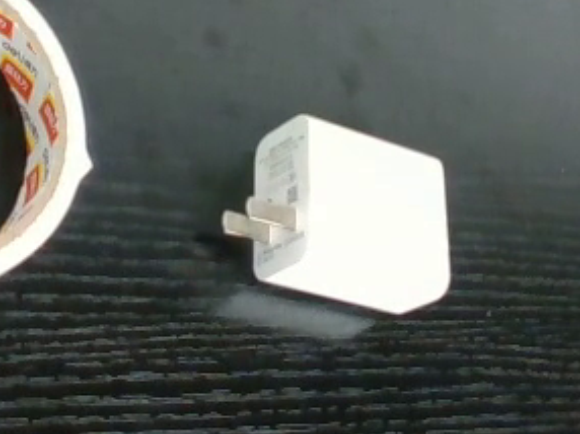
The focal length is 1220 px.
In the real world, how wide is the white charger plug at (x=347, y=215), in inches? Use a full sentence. Width-wise, the white charger plug at (x=347, y=215) comes in at 2.4 inches.
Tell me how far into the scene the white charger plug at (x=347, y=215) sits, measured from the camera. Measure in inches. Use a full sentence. From the lens, the white charger plug at (x=347, y=215) is about 13.9 inches away.
